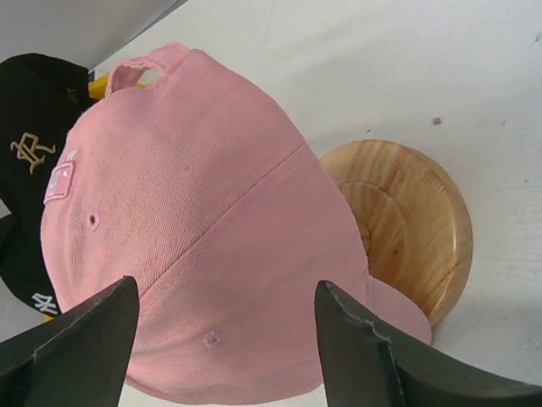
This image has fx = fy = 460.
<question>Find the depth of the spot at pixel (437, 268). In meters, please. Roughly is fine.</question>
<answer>0.30</answer>
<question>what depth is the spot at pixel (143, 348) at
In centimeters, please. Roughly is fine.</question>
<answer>18</answer>
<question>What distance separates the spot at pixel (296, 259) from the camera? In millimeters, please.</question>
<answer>194</answer>
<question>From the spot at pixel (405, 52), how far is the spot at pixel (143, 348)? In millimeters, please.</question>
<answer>285</answer>
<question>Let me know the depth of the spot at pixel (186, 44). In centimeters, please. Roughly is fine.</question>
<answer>57</answer>
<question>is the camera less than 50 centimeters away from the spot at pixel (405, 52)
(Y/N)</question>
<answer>Y.</answer>
